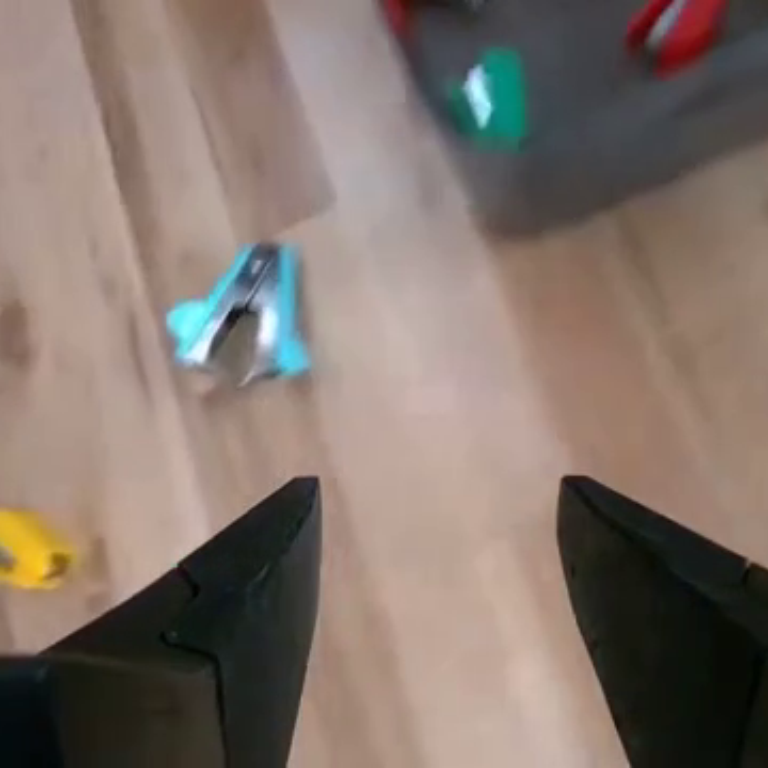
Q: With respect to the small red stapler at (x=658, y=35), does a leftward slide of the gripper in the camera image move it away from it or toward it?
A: Away from it.
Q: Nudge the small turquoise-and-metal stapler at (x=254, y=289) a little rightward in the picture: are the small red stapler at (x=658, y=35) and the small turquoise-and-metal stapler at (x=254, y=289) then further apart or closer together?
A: Closer together.
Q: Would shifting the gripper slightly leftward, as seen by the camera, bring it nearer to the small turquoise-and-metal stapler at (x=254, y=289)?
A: Yes.
